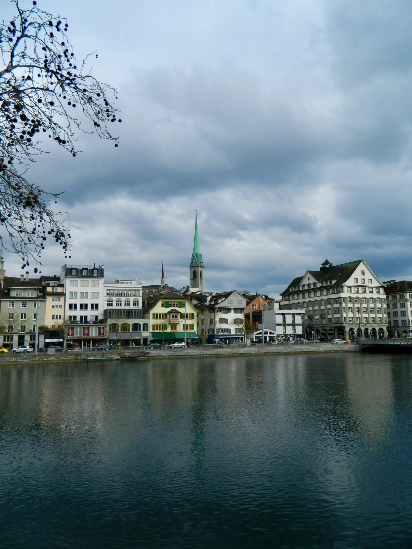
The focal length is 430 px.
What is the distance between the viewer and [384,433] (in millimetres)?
21828

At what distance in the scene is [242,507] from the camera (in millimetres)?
13734

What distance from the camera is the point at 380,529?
12.3m

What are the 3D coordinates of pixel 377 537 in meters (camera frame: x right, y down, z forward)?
(4.74, 7.28, 11.85)

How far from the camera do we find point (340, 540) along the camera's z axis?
11734mm

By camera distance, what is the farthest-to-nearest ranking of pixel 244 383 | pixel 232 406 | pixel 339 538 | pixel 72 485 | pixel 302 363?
pixel 302 363, pixel 244 383, pixel 232 406, pixel 72 485, pixel 339 538

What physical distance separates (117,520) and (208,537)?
2.93 metres

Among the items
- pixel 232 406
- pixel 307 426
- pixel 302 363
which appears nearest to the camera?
pixel 307 426

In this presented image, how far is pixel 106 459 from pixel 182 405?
11.5m

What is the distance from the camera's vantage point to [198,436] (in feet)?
70.6

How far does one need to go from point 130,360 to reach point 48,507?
5717cm

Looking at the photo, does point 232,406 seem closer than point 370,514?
No

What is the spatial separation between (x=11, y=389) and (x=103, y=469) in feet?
78.6

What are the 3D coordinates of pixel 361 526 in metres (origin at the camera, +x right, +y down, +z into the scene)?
(4.50, 7.31, 12.42)

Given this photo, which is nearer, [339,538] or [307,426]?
[339,538]

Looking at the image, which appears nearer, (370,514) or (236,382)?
(370,514)

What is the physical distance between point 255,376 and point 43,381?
2198cm

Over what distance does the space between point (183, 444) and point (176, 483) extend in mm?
4410

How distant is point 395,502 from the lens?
1395 cm

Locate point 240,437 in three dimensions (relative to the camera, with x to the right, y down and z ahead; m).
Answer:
(1.72, 8.06, 21.23)

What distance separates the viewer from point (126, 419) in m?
25.3

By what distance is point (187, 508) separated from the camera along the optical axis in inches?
540

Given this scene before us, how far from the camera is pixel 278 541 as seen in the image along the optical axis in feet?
38.4
